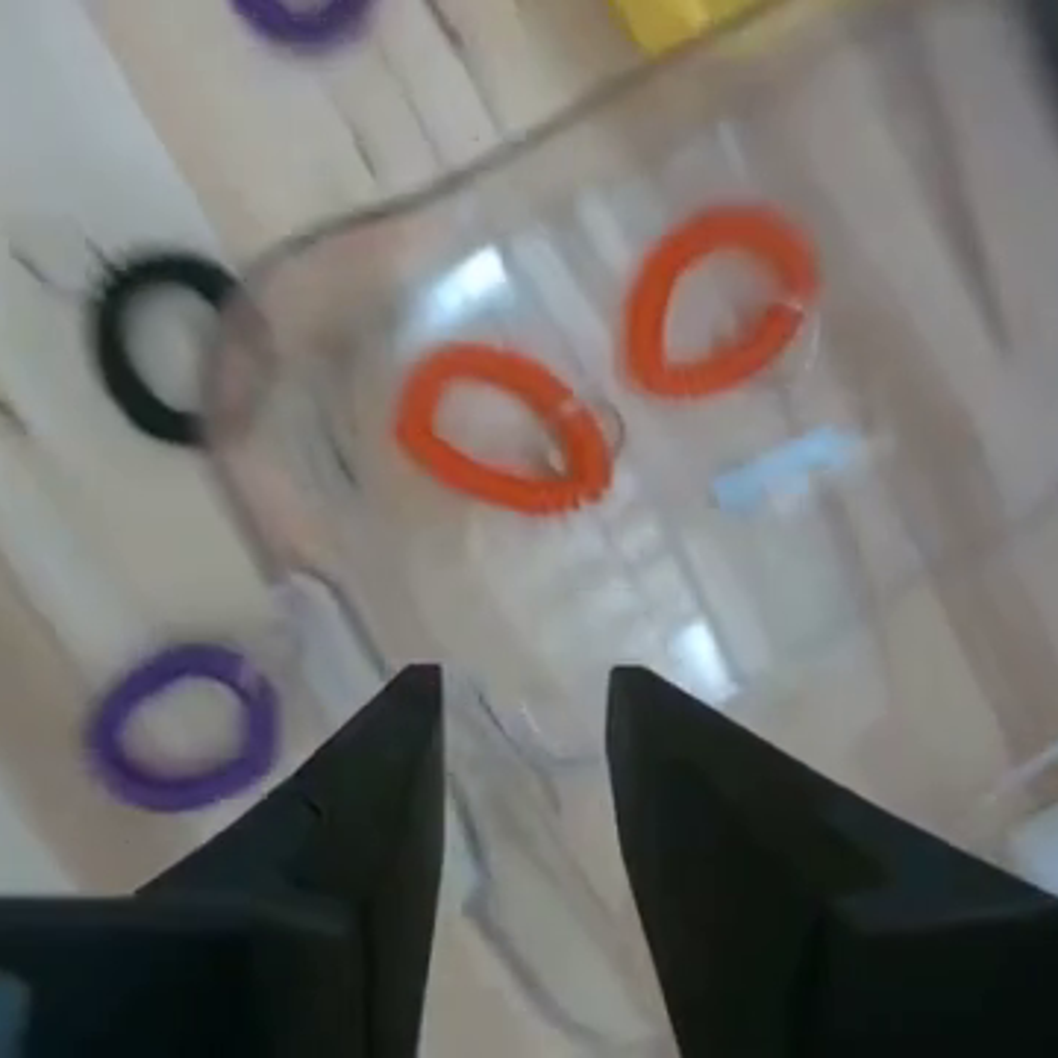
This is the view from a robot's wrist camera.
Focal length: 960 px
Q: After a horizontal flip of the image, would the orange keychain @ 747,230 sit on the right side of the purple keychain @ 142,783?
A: No
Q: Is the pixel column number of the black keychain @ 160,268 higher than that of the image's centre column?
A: No
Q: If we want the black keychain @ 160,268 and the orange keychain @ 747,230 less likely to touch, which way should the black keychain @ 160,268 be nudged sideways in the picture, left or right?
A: Left
